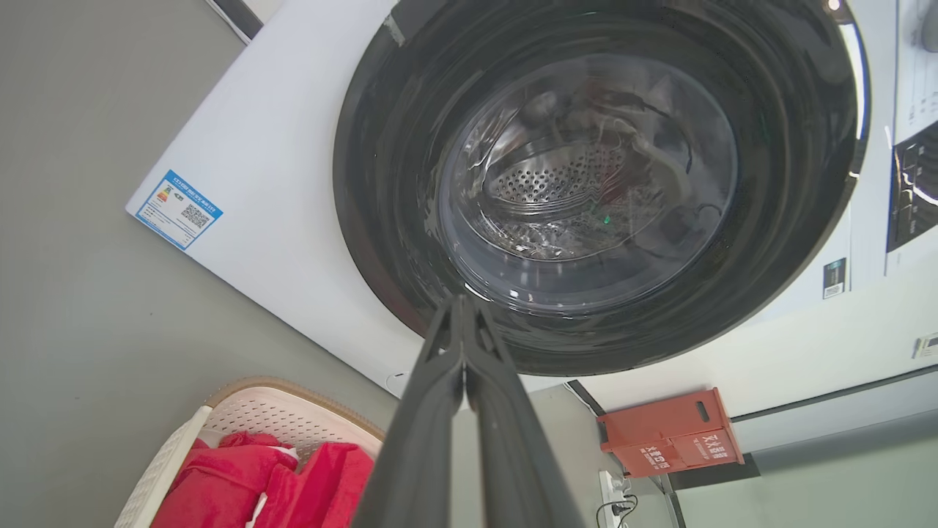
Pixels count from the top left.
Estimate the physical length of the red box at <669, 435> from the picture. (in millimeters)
393 millimeters.

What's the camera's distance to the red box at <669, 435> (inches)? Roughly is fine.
46 inches.

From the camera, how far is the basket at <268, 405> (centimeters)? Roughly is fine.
37 centimeters.

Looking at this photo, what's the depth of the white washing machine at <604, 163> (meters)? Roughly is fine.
0.37 meters.

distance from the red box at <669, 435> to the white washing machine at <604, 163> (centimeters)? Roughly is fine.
121 centimeters.

